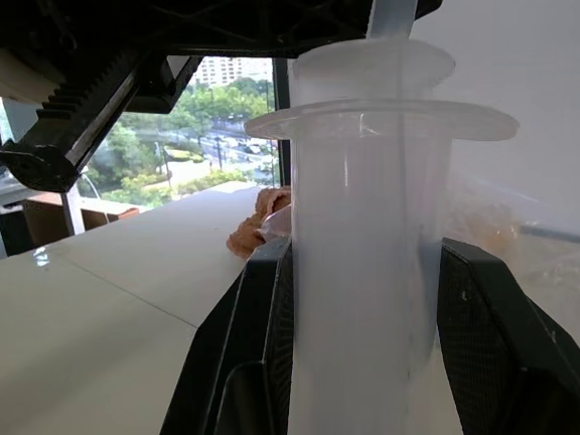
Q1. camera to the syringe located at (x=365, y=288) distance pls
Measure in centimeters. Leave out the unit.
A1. 8.4

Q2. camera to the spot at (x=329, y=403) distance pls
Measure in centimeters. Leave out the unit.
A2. 9.0

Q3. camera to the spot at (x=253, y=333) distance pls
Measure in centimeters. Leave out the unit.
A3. 6.4

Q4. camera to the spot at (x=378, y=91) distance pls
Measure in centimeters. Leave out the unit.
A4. 8.2

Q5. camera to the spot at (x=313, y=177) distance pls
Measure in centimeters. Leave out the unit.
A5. 8.6

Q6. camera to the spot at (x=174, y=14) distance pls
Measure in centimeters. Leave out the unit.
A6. 9.1

